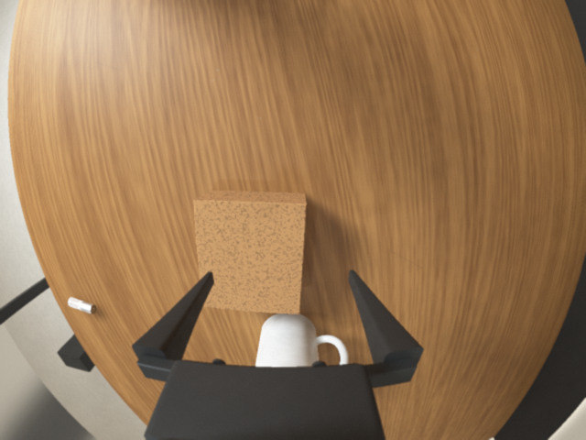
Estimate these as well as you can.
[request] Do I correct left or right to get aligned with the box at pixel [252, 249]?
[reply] left
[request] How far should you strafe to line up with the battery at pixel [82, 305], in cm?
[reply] left: 36 cm
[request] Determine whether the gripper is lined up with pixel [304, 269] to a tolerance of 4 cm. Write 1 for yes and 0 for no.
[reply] 0
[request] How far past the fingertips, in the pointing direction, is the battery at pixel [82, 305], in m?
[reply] 0.12 m
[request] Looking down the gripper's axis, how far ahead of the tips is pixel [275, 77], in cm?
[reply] 15 cm
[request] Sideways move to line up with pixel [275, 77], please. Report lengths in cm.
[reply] left: 1 cm
